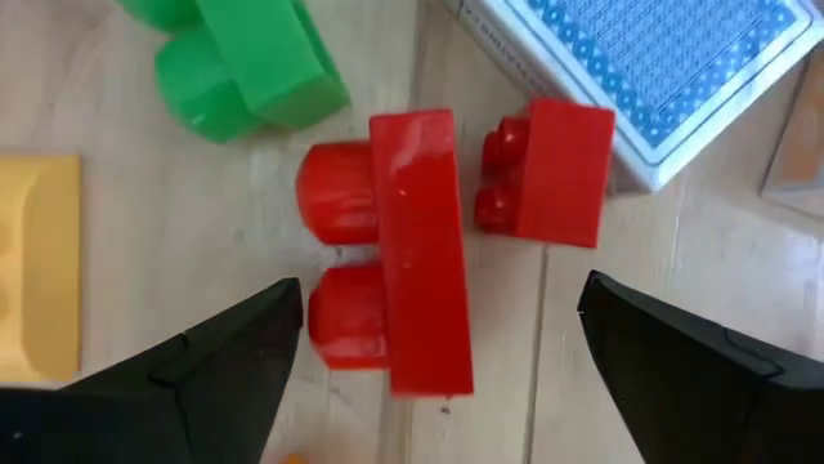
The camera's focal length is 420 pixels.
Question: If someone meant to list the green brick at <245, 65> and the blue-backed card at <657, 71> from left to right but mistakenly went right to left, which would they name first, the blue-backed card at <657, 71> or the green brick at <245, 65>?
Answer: The blue-backed card

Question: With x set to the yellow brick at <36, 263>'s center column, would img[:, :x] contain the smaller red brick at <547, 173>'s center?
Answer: No

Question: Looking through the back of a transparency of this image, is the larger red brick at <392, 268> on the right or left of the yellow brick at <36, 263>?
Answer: Left

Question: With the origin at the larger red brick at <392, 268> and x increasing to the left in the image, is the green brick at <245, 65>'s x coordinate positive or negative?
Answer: Positive

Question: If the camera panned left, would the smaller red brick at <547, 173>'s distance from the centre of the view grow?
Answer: Yes

